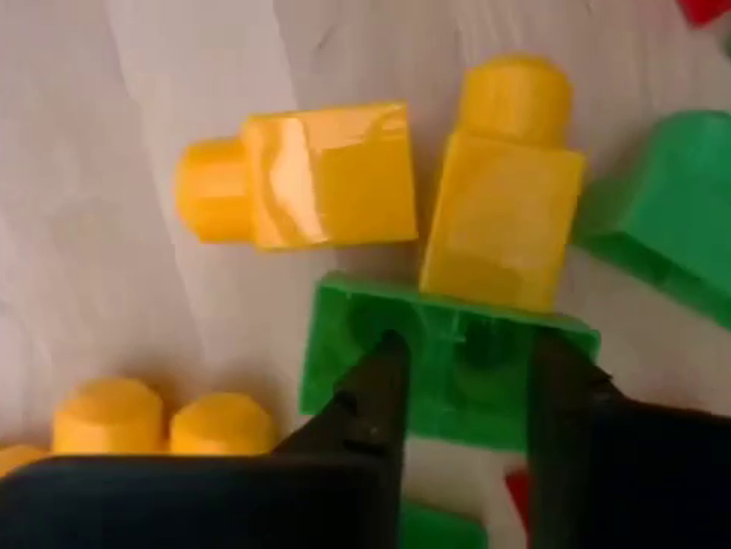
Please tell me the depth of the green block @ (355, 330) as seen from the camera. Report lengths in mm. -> The camera is separated from the green block @ (355, 330) by 113 millimeters.
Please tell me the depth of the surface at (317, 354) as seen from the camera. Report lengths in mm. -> The camera is separated from the surface at (317, 354) by 113 millimeters.
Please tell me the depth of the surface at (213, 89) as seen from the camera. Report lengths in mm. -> The camera is separated from the surface at (213, 89) by 139 millimeters.
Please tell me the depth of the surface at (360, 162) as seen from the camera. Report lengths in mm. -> The camera is separated from the surface at (360, 162) by 110 millimeters.
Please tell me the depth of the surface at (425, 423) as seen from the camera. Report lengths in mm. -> The camera is separated from the surface at (425, 423) by 108 millimeters.
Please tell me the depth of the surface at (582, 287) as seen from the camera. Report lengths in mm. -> The camera is separated from the surface at (582, 287) by 142 millimeters.
